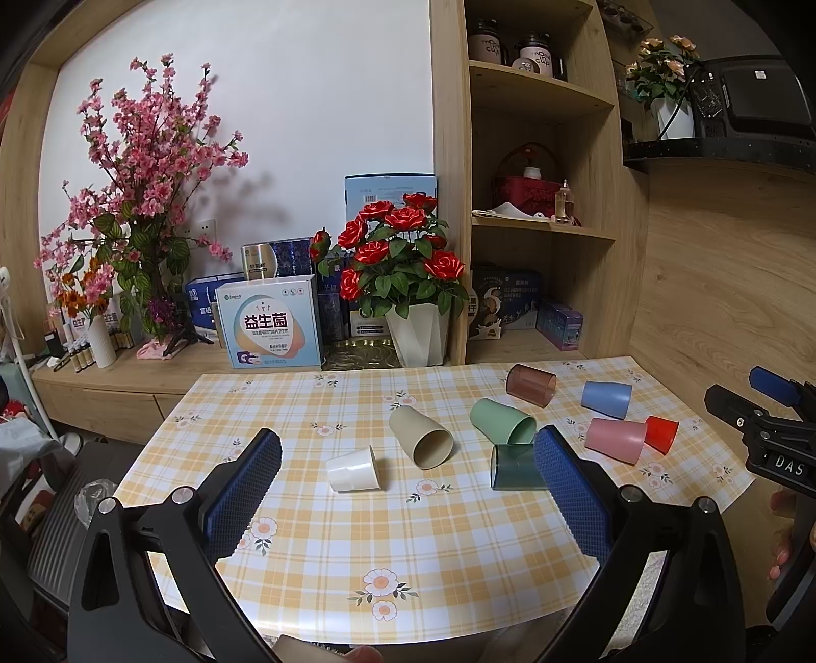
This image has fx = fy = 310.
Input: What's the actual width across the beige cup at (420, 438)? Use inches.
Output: 2.6
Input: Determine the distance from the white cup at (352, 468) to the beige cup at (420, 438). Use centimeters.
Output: 10.5
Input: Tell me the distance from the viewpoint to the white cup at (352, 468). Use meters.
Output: 0.392
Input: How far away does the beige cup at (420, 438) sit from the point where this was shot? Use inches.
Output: 16.9
